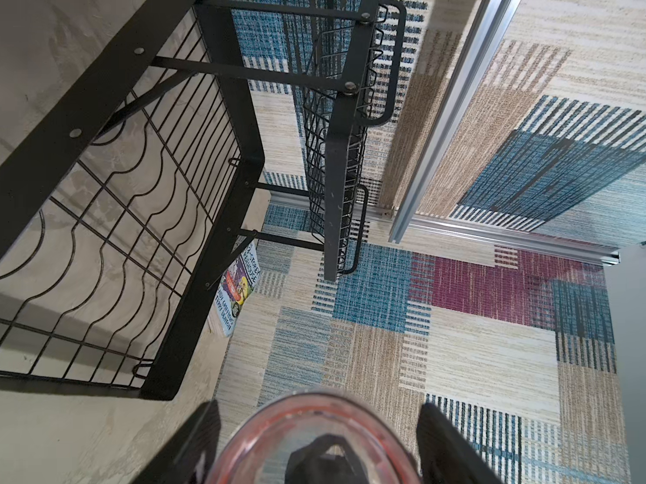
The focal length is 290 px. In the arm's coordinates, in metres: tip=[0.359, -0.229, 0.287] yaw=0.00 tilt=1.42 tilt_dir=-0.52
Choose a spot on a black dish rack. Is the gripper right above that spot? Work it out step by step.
Black dish rack: at (68, 274)
Where the gripper would land: (320, 417)
Error right in the picture ≈ 0.086 m (as if seen from straight overhead; perspective puts the point's pixel left of the landing spot)
Error up in the picture ≈ -0.134 m (as if seen from straight overhead; perspective puts the point's pixel above the landing spot)
Picture right, in the arm's axes = (cos(yaw), sin(yaw)) = (cos(0.00), sin(0.00)) = (1.000, 0.000)
Picture up, in the arm's axes = (-sin(yaw), cos(yaw)) = (0.000, 1.000)
Move = error right * picture right + error up * picture up = 0.086 * (1.000, 0.000) + (-0.134) * (0.000, 1.000) = (0.086, -0.134) m
New position = tip + move = (0.359, -0.229) + (0.086, -0.134) = (0.445, -0.363) m
Length of the move = sqrt(0.086^2 + (-0.134)^2) = 0.159 m
Lined up (within 0.02 m)? 0.159 >= 0.02, so no
